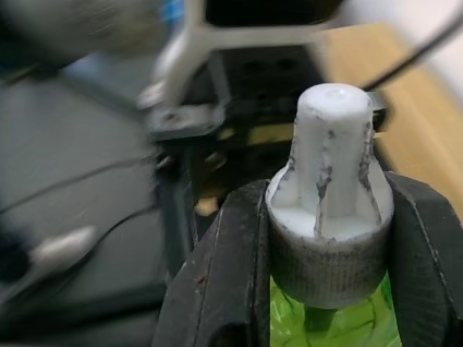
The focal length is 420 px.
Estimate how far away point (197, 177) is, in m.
0.14
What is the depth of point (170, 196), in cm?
15.0
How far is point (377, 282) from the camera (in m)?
0.09
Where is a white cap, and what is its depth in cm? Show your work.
Location: (330, 195)
Endpoints: (330, 84), (330, 308)
Apparent size = 308 - 84 = 224 px
Actual size ~ 4.4 cm
Distance from the camera = focal length * actual size / apparent size = 420 * 4.4 / 224 = 8.3 cm
